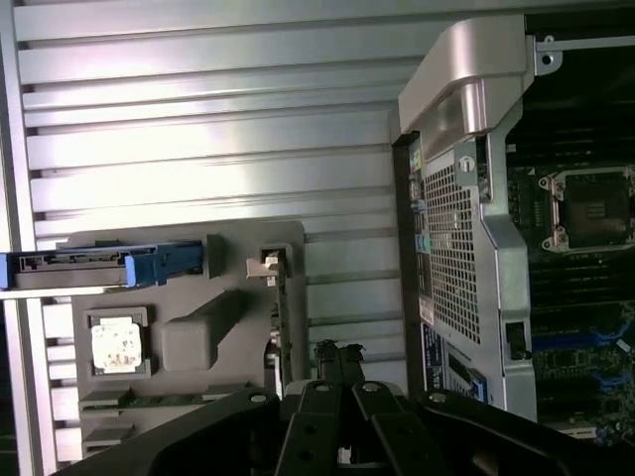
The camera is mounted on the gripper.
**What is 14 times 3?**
14 times 3 is 42.

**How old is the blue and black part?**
Can't tell its age from the photo.

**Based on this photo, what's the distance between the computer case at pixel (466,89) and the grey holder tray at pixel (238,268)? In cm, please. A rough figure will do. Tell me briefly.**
Around 24 centimetres.

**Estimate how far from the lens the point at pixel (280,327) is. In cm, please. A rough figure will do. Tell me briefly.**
I'd estimate 28 centimetres.

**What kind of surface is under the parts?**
The parts are on a ridged, silver metal surface.

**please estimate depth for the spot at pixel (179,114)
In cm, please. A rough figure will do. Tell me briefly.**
Depth: 36 centimetres.

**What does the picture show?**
A dark gripper reaches over a ridged metal surface with a grey tray of computer parts on the left and an open metal computer chassis on the right.

